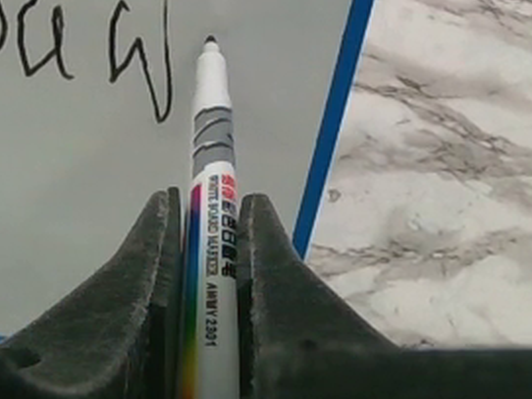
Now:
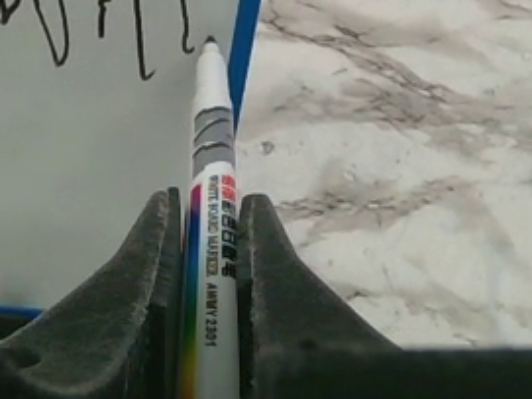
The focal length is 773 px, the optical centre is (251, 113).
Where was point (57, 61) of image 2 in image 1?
[159, 118]
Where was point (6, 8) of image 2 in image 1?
[116, 68]
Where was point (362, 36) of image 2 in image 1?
[423, 87]
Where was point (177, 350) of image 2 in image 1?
on the gripper
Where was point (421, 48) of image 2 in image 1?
[481, 100]
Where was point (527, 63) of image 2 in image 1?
out of view
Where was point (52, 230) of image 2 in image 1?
hidden
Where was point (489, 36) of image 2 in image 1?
out of view
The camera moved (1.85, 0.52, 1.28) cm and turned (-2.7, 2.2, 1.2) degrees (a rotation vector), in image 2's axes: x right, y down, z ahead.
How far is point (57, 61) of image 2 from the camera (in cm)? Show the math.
Same point in image 1: (159, 118)
Lens distortion: small
With the camera's turn undone = (159, 118) rotated by (2.7, -2.2, -1.2) degrees = (128, 84)
Disparity in x = 128 - 57 = 71 px
Pixels from centre = 128 - 251 = -123 px
Depth = (focal length × move right - pixels from centre × move ahead) / disparity = (773 × 1.85 - (-123) × 1.28) / 71 = (1430.05 - (-157.44)) / 71 = 1587.49 / 71 = 22.4 cm
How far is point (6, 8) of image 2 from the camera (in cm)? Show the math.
Same point in image 1: (116, 68)
Lens distortion: small
With the camera's turn undone = (116, 68) rotated by (2.7, -2.2, -1.2) degrees = (83, 34)
Disparity in x = 83 - 6 = 77 px
Pixels from centre = 83 - 251 = -168 px
Depth = (focal length × move right - pixels from centre × move ahead) / disparity = (773 × 1.85 - (-168) × 1.28) / 77 = (1430.05 - (-215.04)) / 77 = 1645.09 / 77 = 21.4 cm
